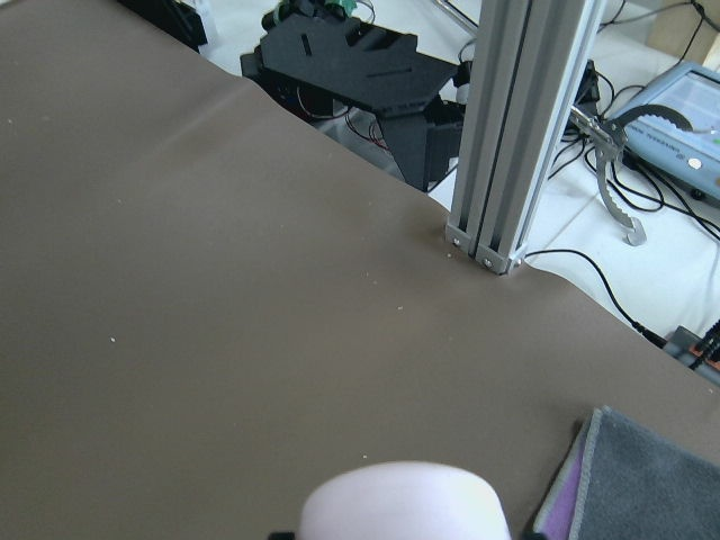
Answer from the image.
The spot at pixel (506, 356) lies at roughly 0.409 metres from the camera.
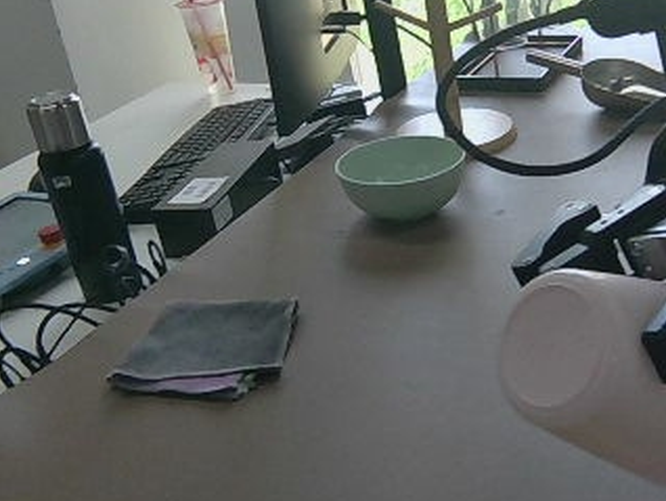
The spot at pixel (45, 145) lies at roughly 0.860 metres from the camera.
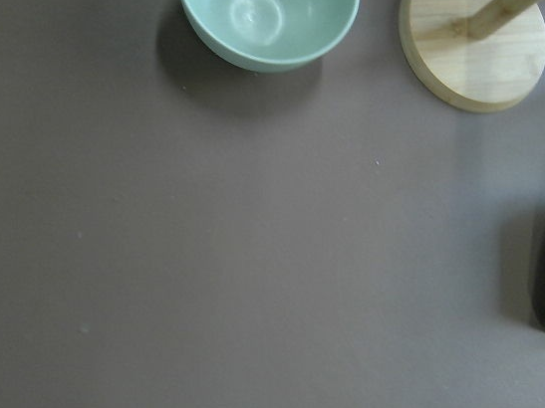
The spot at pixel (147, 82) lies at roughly 0.350 metres from the camera.
